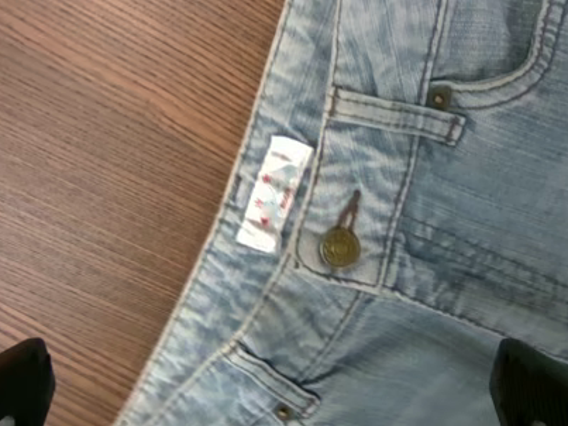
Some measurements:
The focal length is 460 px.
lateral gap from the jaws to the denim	right 11.7 centimeters
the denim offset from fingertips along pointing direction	10.5 centimeters
